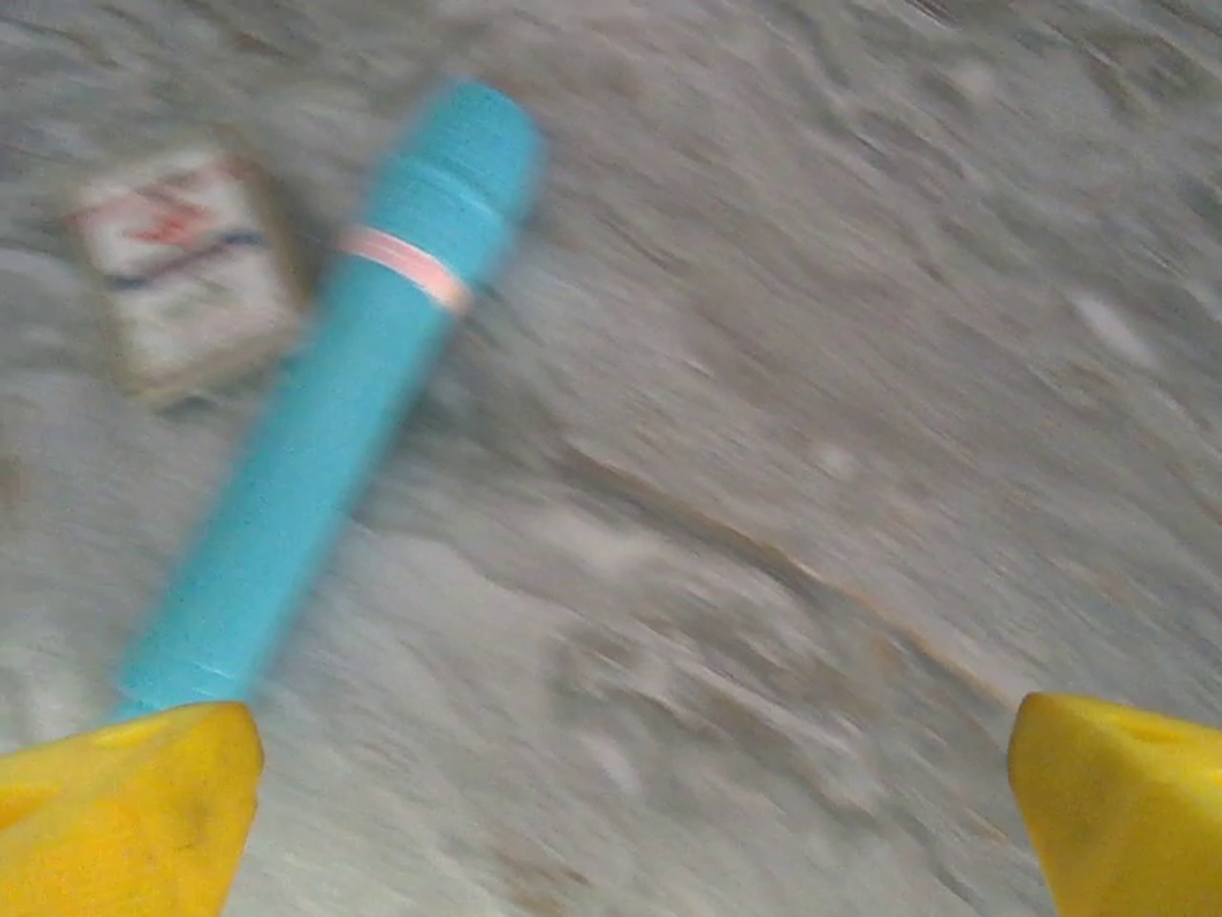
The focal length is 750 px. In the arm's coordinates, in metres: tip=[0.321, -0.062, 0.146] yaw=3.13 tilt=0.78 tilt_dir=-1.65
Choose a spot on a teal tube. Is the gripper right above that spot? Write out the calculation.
Teal tube: pixel (335, 442)
Spot straight below the gripper: (600, 730)
Gap right in the image ≈ -0.076 m
Gap up in the image ≈ 0.077 m
Image right, in the arm's axes = (cos(yaw), sin(yaw)) = (cos(3.13), sin(3.13)) = (-1.000, 0.012)
Image up, in the arm's axes = (-sin(yaw), cos(yaw)) = (-0.012, -1.000)
Move = gap right × image right + gap up × image up = -0.076 × (-1.000, 0.012) + 0.077 × (-0.012, -1.000) = (0.075, -0.078) m
New position = tip + move = (0.321, -0.062) + (0.075, -0.078) = (0.396, -0.140) m
Length of the move = √(0.075² + (-0.078)²) = 0.108 m
Lined up (within 0.02 m)? 0.108 ≥ 0.02, so no
